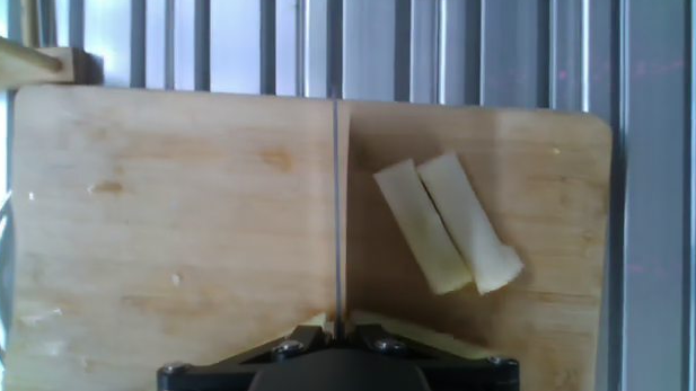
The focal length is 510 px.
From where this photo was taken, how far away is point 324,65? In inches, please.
Its depth is about 11.6 in.

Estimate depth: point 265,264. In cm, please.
29.5 cm.

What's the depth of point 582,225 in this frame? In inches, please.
Point 582,225 sits about 10.9 in away.

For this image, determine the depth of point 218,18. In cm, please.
I'd say 30.0 cm.

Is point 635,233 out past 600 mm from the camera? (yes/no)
no

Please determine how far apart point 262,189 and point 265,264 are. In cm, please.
About 4.3 cm apart.

